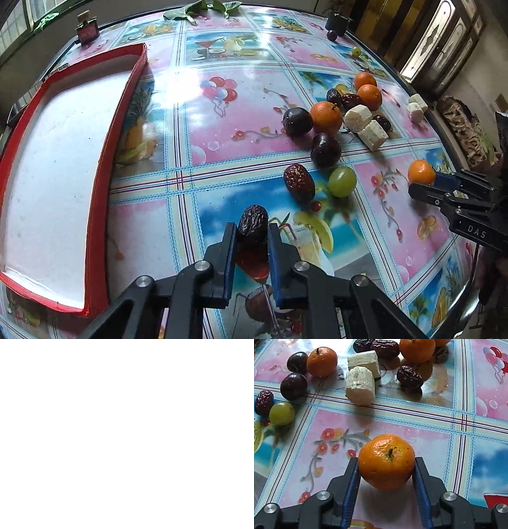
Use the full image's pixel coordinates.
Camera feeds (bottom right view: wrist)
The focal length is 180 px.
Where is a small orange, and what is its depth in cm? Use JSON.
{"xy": [386, 461], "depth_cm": 9.8}
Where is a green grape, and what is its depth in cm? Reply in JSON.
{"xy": [281, 413], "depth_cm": 14.6}
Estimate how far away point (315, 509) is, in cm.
6.6
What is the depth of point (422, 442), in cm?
14.1
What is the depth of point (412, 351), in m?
0.16
